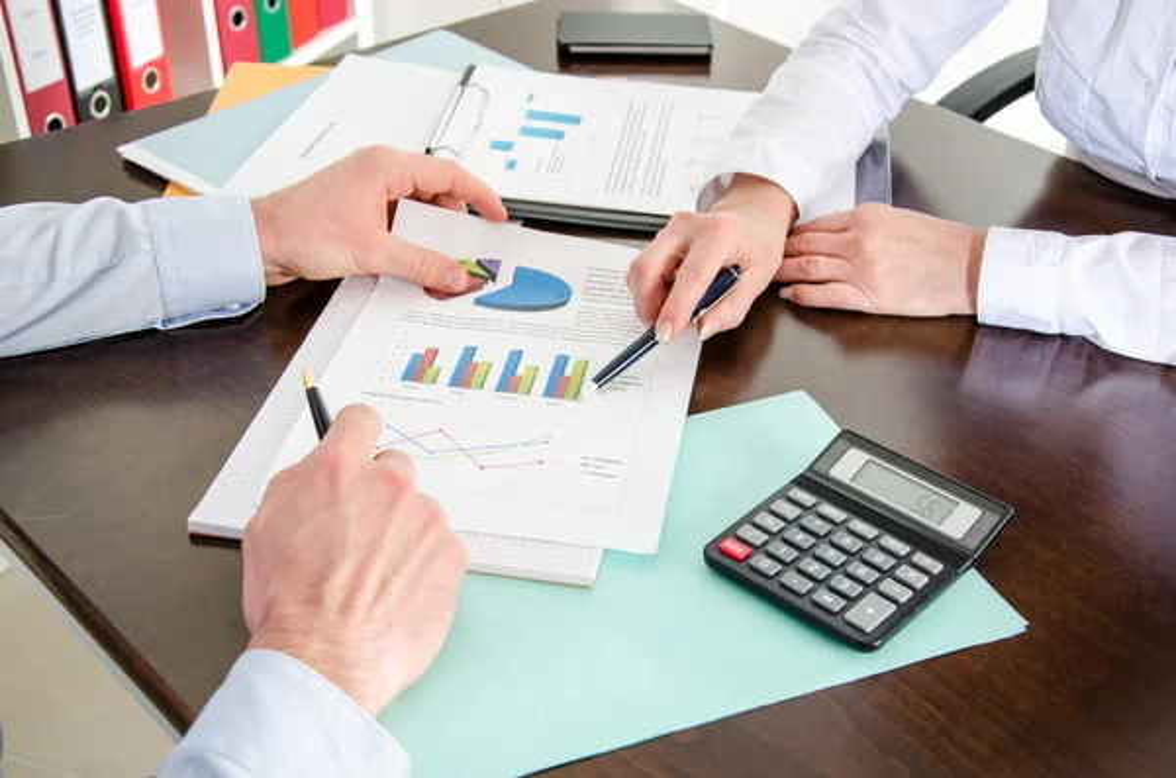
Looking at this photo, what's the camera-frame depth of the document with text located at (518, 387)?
The document with text located at (518, 387) sits about 40.1 in away.
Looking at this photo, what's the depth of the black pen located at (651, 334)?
The black pen located at (651, 334) sits about 41.0 in away.
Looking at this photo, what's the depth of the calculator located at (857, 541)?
The calculator located at (857, 541) sits about 36.3 in away.
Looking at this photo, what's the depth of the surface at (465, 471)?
The surface at (465, 471) sits about 37.9 in away.
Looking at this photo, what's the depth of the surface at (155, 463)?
The surface at (155, 463) sits about 38.4 in away.
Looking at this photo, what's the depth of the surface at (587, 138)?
The surface at (587, 138) sits about 49.0 in away.
